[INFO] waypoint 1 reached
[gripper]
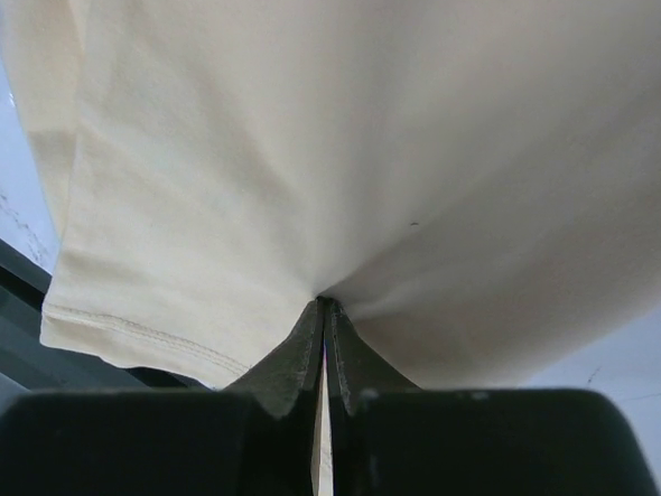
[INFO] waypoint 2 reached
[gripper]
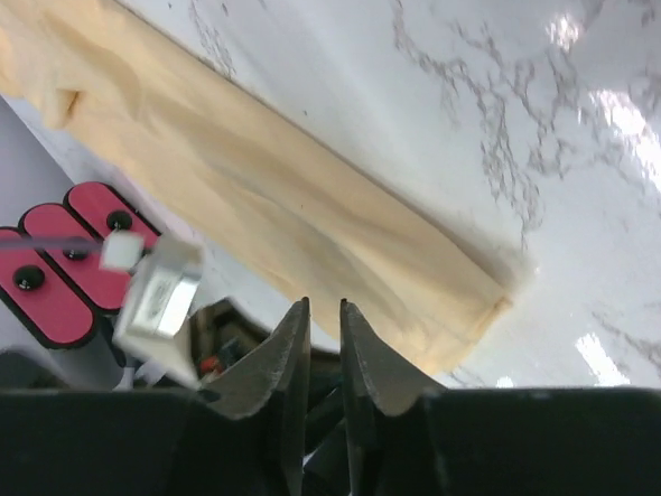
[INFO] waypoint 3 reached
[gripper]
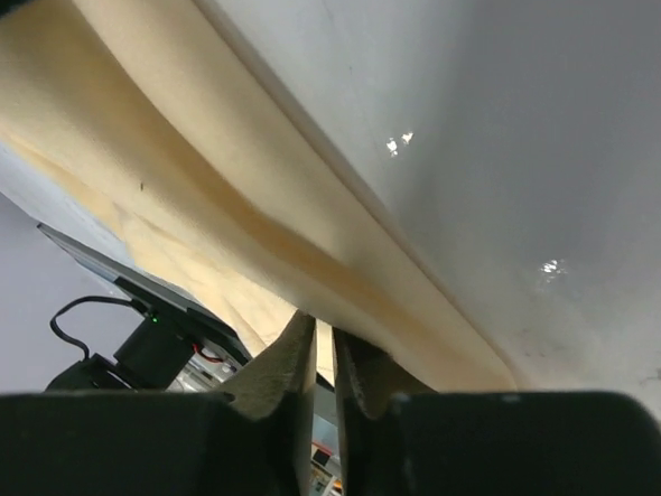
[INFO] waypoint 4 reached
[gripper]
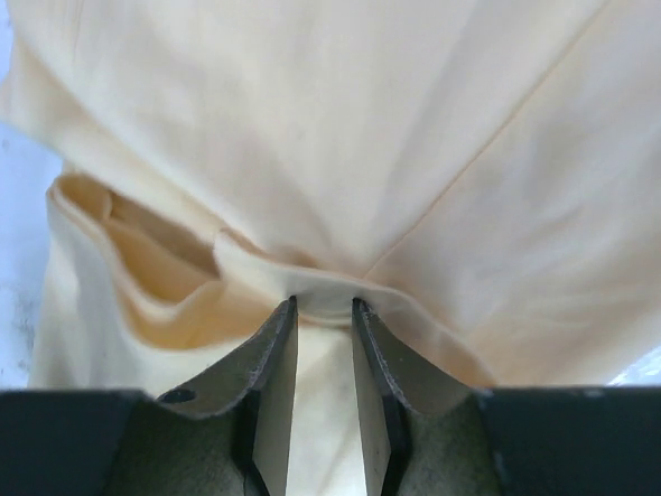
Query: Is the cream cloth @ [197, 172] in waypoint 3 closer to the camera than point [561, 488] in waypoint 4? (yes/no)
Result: No.
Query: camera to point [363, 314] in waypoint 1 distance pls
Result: 14.6 cm.
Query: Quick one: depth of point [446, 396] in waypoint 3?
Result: 3.5 cm.
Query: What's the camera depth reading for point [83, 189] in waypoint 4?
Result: 17.3 cm.
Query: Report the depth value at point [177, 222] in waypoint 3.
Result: 13.4 cm.
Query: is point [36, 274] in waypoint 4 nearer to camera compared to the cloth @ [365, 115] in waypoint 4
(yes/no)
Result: No.
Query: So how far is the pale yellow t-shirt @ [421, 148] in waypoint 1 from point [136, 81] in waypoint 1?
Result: 8.2 cm.
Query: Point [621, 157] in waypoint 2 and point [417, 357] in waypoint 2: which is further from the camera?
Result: Point [417, 357] in waypoint 2.
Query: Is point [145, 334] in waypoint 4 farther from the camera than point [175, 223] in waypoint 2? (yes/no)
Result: No.
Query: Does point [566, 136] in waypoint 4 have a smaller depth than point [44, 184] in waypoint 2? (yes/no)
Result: Yes.
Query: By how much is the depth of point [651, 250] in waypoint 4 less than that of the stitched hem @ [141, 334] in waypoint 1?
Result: 5.2 cm.
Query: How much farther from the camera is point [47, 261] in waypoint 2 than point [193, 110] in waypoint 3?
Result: 41.5 cm.
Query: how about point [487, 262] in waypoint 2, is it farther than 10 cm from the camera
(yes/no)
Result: Yes.
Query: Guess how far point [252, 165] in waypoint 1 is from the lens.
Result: 12.6 cm.
